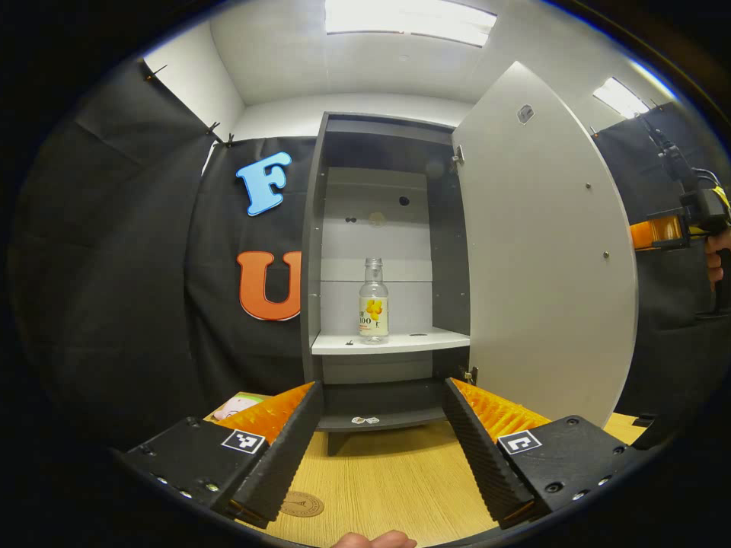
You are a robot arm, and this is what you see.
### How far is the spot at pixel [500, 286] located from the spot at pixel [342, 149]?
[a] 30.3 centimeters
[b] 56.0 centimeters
b

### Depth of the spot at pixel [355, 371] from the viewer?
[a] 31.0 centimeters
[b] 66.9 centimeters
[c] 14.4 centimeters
b

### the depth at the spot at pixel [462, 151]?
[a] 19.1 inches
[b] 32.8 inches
a

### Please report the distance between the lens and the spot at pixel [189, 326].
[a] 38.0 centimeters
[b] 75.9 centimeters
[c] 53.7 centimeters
b

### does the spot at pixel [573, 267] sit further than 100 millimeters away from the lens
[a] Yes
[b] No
a

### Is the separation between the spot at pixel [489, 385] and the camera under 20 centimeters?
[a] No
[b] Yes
a

